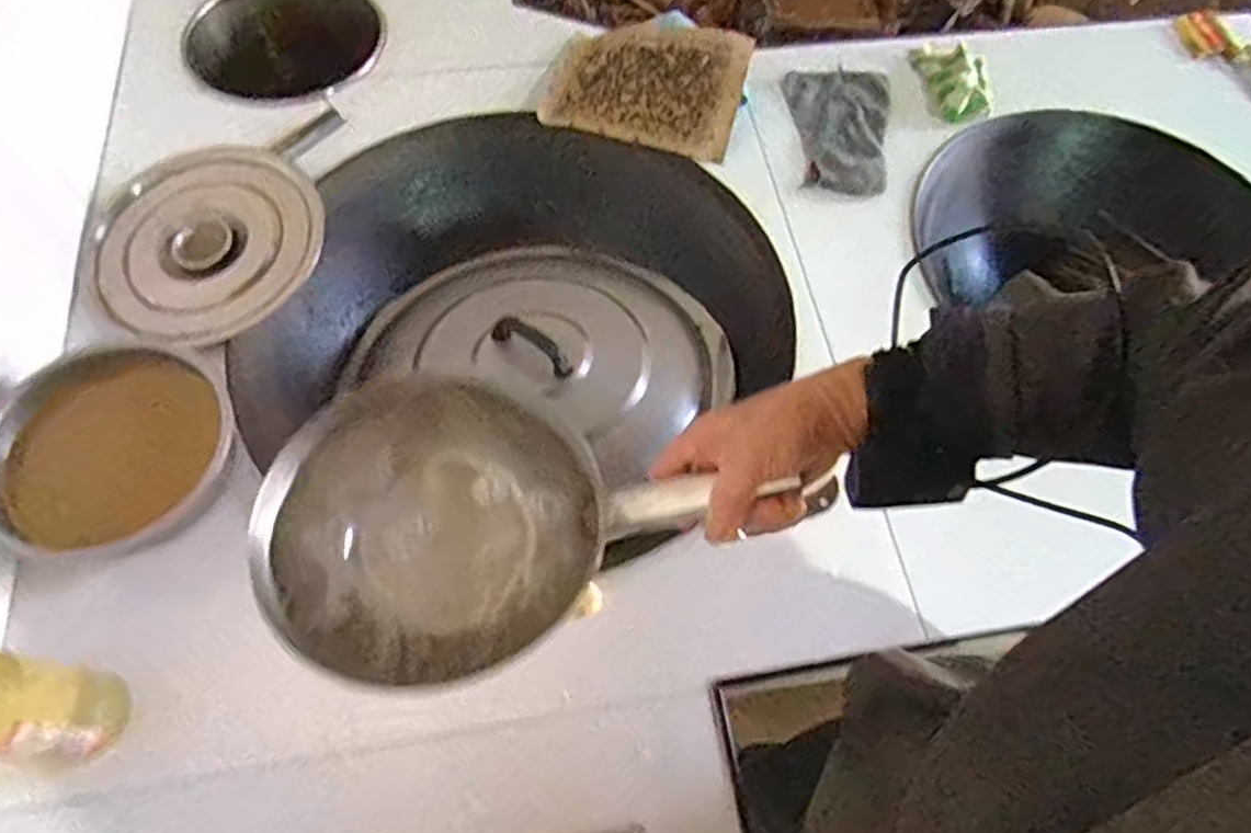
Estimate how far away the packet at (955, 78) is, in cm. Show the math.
Edge pixels: (927, 44), (961, 124)
Physical size: about 11.4 cm
Apparent size = sqrt((961 - 927)^2 + (124 - 44)^2) = 87 px
Focal length: about 730 px
Depth = focal length * physical size / apparent size = 730 * 11.4 / 87 = 95.7 cm
